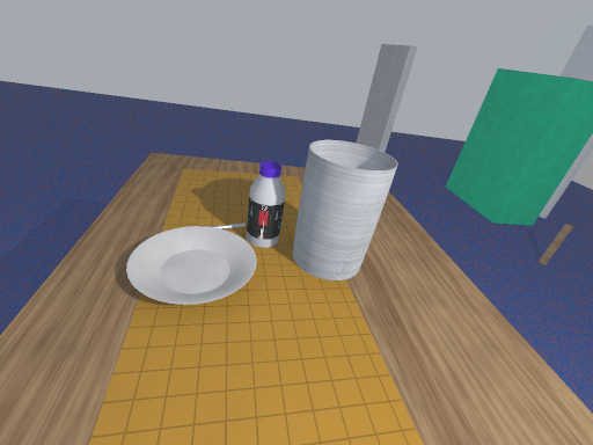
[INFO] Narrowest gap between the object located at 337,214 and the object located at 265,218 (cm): 2.5cm
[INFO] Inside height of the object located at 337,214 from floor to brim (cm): 15.9cm
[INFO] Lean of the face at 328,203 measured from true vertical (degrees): 1 deg
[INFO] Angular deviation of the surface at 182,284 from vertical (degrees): 90 deg
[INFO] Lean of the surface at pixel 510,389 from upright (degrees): 90 deg
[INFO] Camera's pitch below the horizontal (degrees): 30 deg
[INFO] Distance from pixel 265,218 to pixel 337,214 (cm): 11.8cm
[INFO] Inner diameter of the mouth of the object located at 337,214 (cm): 11.0cm
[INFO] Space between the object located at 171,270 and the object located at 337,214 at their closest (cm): 6.2cm
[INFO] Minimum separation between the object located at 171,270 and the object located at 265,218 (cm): 2.2cm
